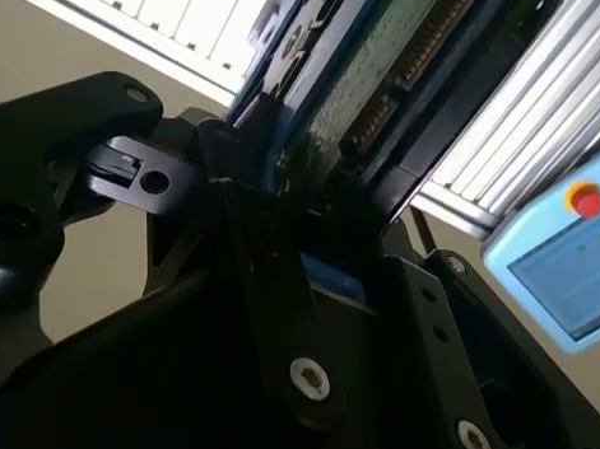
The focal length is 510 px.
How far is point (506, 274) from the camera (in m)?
0.557
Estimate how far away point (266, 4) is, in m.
0.479
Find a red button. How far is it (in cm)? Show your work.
Position in the image: (587, 201)
Edges: (577, 190), (599, 213)
Apparent size = sqrt((599 - 577)^2 + (213 - 190)^2) = 32 px
Real size ≈ 3.1 cm
Depth = focal length * real size / apparent size = 510 * 3.1 / 32 = 49.4 cm
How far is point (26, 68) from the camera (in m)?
1.391
